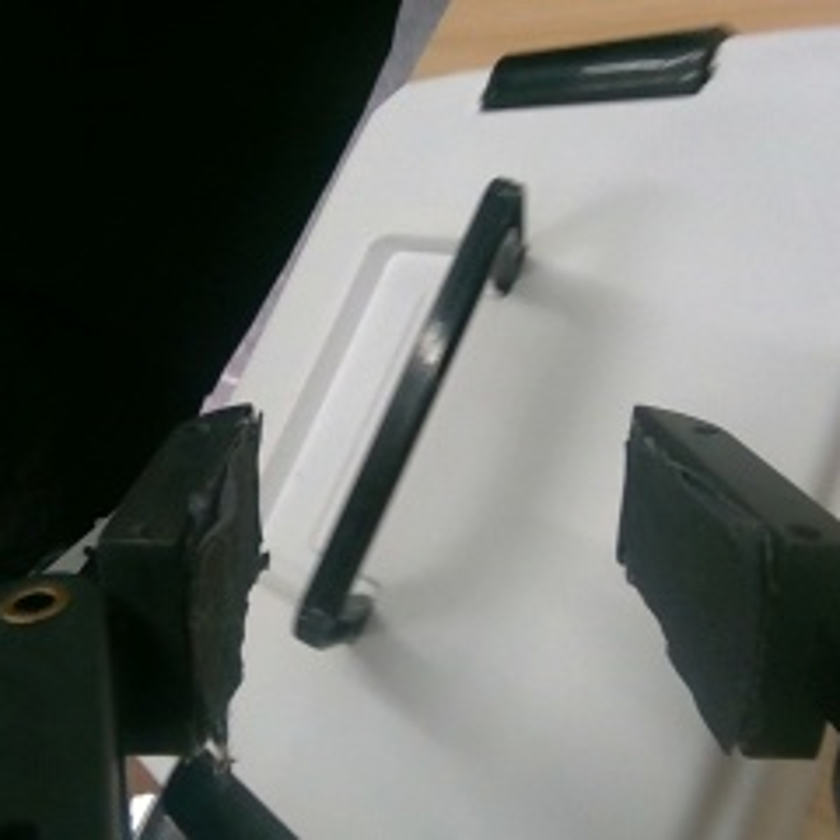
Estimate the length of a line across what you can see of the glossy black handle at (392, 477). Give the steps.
Real size ≈ 12.2 cm
Endpoints: (319, 644), (520, 186)
Size in pixels = √((520 - 319)² + (644 - 186)²) = 500 px
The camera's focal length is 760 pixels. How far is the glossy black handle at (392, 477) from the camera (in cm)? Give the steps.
Distance = focal length · real size / size in pixels = 760 · 12.2 / 500 = 18.5 cm
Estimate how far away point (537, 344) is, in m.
0.198
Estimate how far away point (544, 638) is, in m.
0.168
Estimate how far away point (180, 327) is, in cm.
117.8
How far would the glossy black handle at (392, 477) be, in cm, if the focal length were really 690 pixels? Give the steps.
Distance = focal length · real size / size in pixels = 690 · 12.2 / 500 = 16.8 cm
